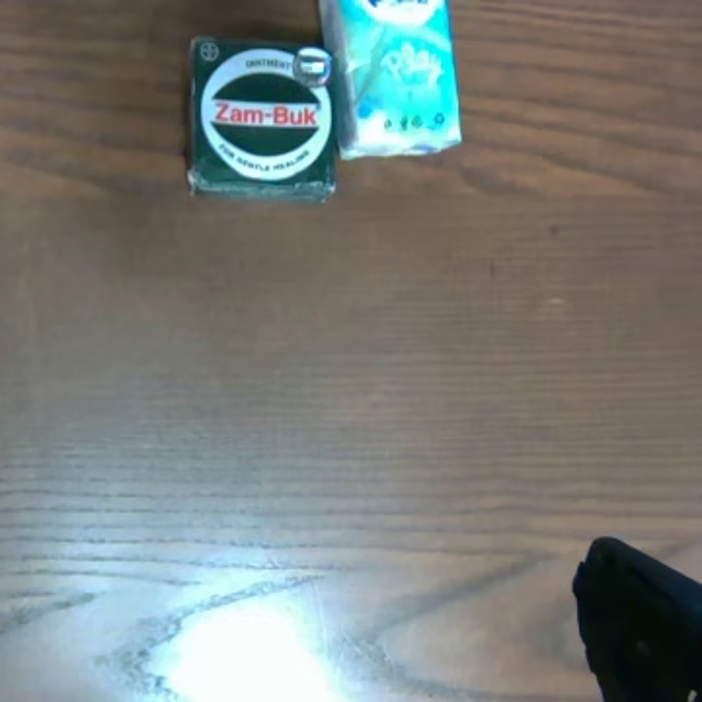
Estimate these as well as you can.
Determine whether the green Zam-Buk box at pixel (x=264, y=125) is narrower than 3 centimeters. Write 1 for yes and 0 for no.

0

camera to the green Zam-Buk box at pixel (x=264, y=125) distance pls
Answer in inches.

Maybe 10.6 inches.

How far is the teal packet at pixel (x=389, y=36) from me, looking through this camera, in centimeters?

Depth: 26.7 centimeters.

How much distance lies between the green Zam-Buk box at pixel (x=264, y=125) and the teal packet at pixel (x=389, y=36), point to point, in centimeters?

Approximately 6.5 centimeters.

